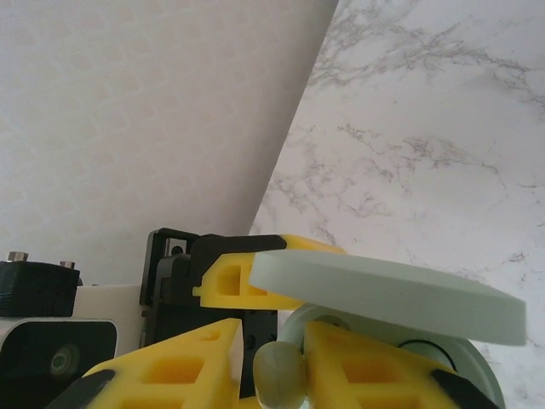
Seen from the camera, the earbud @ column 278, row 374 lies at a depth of 80 millimeters.
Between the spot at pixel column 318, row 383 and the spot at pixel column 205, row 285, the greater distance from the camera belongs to the spot at pixel column 205, row 285.
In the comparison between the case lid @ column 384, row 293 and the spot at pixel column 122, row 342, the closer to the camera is the case lid @ column 384, row 293.
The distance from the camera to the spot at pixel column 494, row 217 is 344 millimeters.
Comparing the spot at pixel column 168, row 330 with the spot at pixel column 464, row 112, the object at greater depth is the spot at pixel column 464, row 112.
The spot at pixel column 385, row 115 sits 494 millimeters from the camera.
